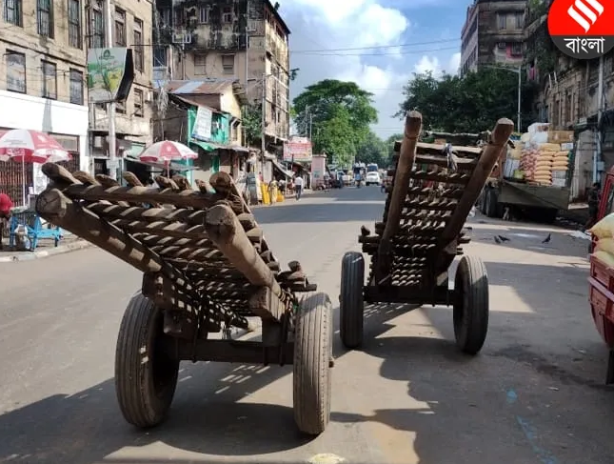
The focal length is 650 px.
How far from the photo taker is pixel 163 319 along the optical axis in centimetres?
460

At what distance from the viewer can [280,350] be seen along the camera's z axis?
453 centimetres

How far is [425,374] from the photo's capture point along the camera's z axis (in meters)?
5.99

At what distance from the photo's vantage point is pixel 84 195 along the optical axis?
126 inches

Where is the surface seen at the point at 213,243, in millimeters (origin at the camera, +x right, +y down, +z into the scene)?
(-470, 57, 3285)

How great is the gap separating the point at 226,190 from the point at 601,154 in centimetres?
2862

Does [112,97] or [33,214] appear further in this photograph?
[112,97]

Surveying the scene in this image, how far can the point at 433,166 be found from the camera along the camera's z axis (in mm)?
5325

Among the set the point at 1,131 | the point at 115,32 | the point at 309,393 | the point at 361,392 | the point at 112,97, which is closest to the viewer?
the point at 309,393

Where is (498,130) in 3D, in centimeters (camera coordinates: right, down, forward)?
(127, -68, 437)

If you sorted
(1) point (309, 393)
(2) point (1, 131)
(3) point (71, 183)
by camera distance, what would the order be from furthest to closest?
(2) point (1, 131), (1) point (309, 393), (3) point (71, 183)

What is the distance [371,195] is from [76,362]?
4030cm

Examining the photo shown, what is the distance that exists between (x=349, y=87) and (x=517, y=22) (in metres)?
21.5

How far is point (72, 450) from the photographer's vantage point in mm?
4187

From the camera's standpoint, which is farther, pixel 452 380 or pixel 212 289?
pixel 452 380

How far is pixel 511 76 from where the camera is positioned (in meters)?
44.4

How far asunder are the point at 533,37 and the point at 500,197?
791 inches

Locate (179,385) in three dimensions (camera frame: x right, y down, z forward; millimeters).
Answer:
(-1087, 1305, 5570)

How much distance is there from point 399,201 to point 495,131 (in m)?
1.28

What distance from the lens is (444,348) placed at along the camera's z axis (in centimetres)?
694

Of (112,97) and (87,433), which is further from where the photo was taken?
(112,97)

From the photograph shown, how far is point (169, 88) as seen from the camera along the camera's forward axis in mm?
41302

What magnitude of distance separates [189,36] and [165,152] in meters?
35.3
